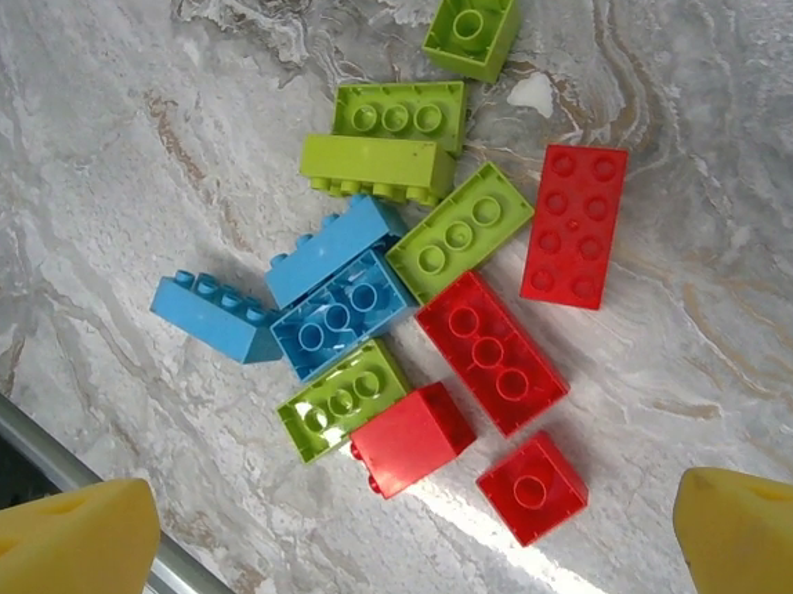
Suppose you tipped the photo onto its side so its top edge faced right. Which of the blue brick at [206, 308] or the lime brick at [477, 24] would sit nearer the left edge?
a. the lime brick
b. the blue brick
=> b
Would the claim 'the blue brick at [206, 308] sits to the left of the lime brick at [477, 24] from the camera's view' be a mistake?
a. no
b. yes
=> a
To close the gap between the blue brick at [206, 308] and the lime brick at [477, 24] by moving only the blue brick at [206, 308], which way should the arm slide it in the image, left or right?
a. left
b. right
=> b
